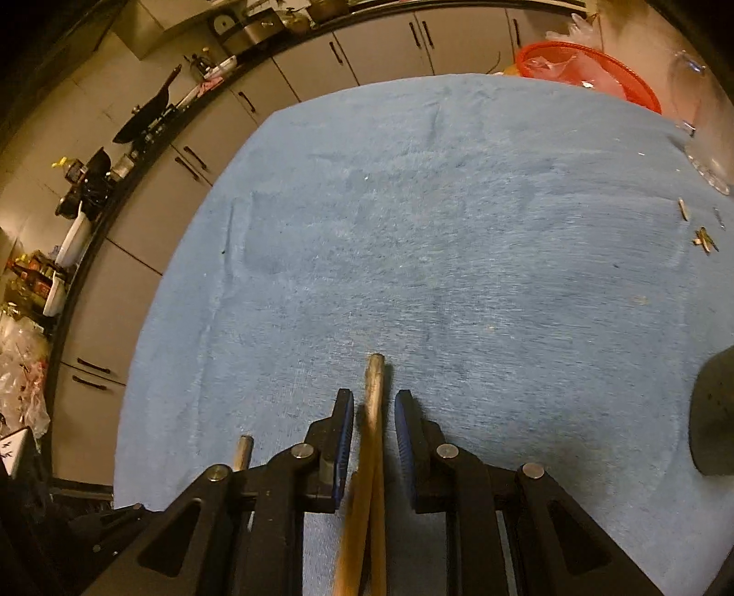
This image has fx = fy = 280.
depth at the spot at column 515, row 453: 10.5 centimeters
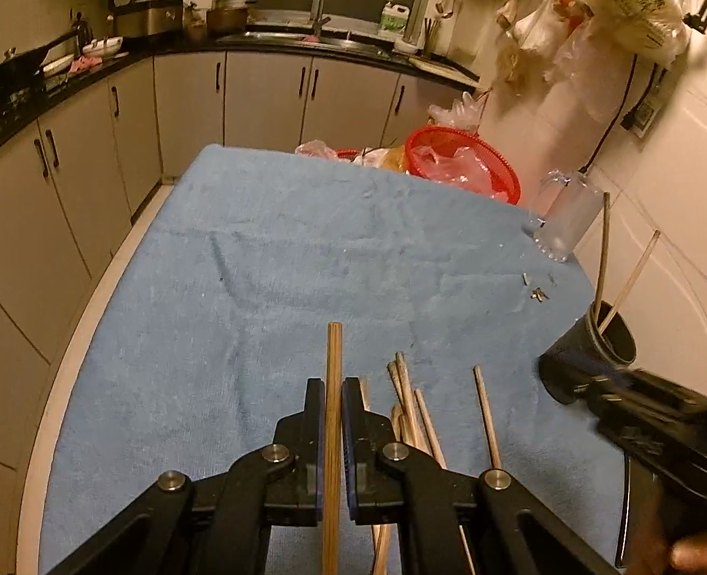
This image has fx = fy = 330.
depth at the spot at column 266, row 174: 46.1 centimeters
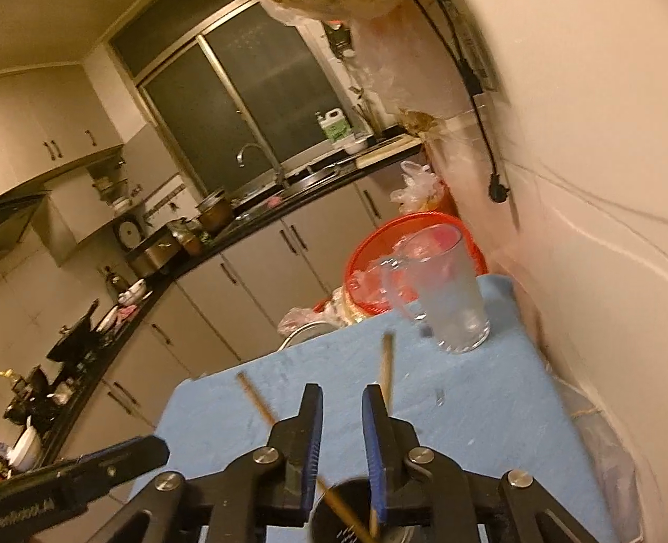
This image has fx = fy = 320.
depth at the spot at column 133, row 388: 110.6 centimeters
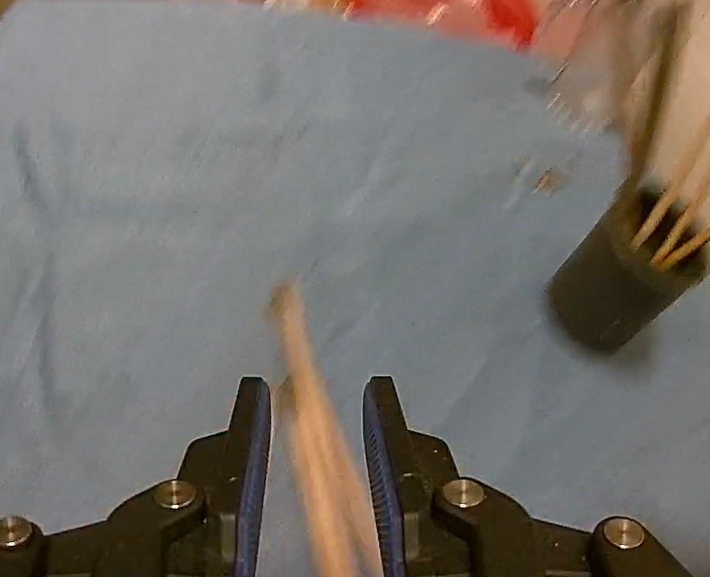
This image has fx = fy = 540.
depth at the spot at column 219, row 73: 42.0 centimeters
